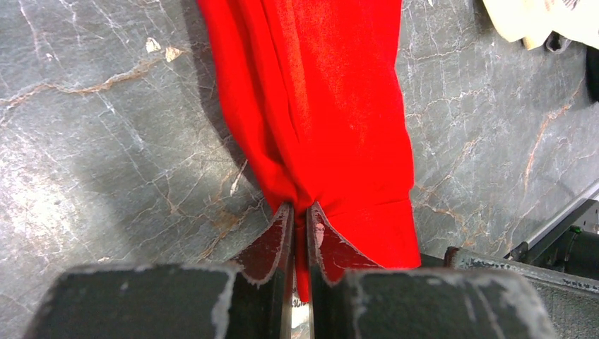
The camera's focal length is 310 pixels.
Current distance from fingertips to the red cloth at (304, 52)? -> around 7.2 cm
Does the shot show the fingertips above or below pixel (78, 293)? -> above
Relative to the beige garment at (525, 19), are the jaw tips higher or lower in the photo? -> lower
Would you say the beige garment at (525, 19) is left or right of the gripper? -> right
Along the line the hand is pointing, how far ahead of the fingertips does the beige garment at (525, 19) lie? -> around 11.6 cm
